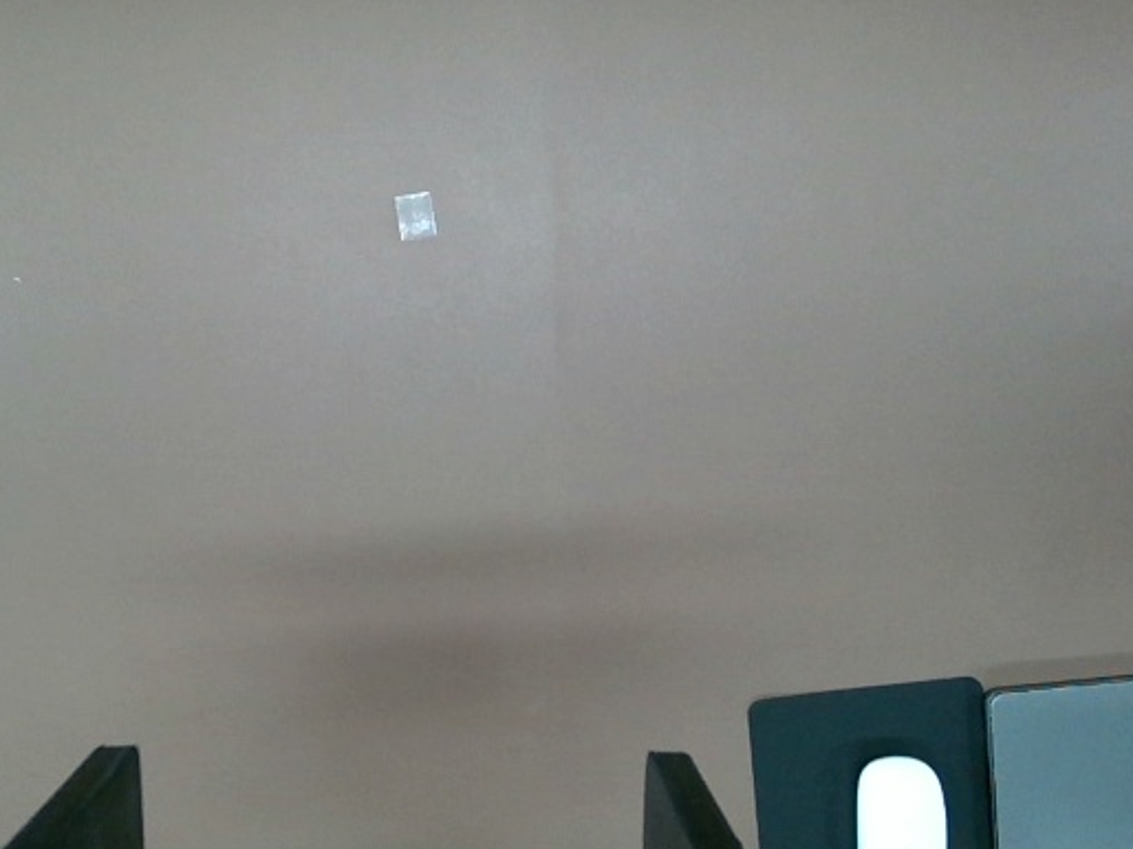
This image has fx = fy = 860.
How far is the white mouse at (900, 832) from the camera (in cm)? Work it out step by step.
Actual size ≈ 6.1 cm
Endpoints: (858, 832), (946, 832)
Size in pixels = 946 - 858 = 88 px
Depth = focal length * actual size / size in pixels = 860 * 6.1 / 88 = 59.6 cm
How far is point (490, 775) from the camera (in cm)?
61.2
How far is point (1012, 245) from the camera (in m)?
0.556
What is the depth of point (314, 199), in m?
0.574
